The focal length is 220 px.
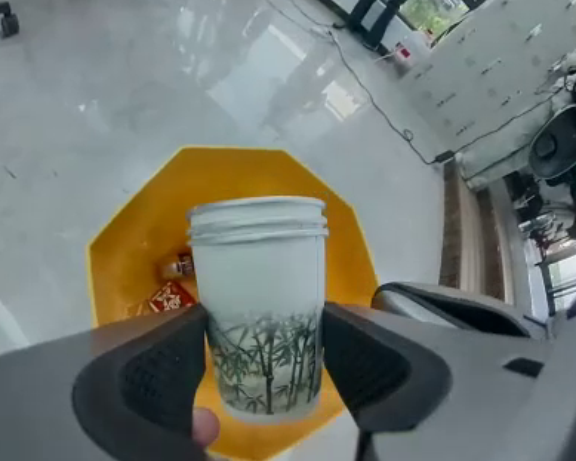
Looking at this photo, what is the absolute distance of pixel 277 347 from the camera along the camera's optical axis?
0.287 feet

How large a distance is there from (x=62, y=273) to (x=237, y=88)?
0.64 m

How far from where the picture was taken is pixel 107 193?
32.4 centimetres

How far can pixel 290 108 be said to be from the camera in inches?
26.60

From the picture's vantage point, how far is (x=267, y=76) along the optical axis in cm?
67.0

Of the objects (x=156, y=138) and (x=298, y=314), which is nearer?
(x=298, y=314)

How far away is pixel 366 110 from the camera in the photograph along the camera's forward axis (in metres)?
1.00

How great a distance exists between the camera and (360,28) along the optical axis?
1.56 m

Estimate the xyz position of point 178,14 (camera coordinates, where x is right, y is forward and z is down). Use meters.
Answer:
(-0.392, 0.539, -0.804)

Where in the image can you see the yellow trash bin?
(120, 255)

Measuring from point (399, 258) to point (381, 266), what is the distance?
11.6 cm

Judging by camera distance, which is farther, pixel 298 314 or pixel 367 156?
pixel 367 156

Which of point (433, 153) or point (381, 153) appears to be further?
point (433, 153)

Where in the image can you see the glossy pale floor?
(6, 181)

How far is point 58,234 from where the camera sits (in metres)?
0.26

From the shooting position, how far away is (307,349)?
0.09 meters

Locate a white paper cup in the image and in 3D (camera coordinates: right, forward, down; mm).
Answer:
[259, 270], at (-10, 82, 15)

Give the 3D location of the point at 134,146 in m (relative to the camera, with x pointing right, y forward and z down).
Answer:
(-0.315, 0.371, -0.168)

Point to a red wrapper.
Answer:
[165, 300]

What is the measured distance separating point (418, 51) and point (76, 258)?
8.231 ft

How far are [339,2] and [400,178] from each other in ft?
6.74
